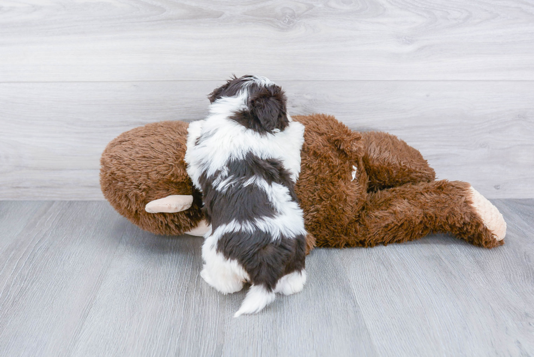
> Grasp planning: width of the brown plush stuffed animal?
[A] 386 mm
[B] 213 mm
B
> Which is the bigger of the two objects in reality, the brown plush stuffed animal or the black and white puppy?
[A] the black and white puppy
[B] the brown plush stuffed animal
B
